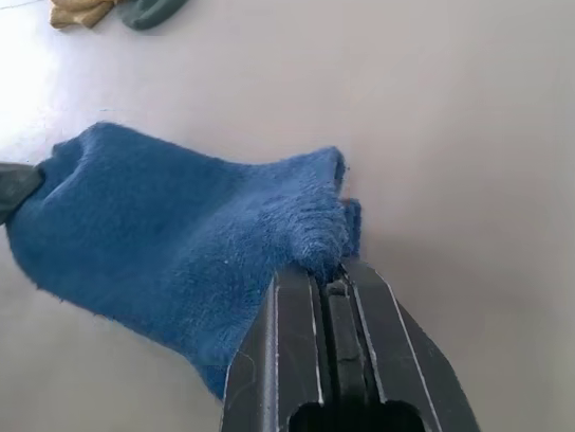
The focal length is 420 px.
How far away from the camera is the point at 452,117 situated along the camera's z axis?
173 mm

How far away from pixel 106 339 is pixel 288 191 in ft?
0.431

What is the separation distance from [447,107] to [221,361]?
0.445 ft

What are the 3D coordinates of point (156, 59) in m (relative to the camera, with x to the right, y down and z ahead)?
(-0.092, -0.110, 0.295)

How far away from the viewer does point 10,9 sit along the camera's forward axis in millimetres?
493

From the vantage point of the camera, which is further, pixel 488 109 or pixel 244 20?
pixel 244 20

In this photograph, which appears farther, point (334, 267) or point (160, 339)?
point (160, 339)

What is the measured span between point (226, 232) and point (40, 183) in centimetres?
10.8

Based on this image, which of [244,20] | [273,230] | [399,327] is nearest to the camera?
[399,327]

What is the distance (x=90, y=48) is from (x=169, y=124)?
163mm

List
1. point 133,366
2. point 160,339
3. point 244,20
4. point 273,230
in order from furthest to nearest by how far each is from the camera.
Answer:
point 244,20 > point 133,366 > point 160,339 > point 273,230

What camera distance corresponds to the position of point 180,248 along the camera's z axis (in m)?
0.148

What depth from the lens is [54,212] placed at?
0.164 metres

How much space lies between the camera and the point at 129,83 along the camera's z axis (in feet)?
0.970

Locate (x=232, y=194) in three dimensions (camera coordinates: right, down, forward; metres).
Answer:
(-0.020, -0.008, 0.154)

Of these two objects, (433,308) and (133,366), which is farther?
(133,366)

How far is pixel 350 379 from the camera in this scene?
0.060 m

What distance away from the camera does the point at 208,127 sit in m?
0.235

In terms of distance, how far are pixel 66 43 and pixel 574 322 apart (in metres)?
0.427

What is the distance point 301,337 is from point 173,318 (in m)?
0.082

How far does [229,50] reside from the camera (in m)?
0.262

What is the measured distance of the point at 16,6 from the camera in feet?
1.598

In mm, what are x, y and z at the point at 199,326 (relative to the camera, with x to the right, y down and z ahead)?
(-27, 34, 127)
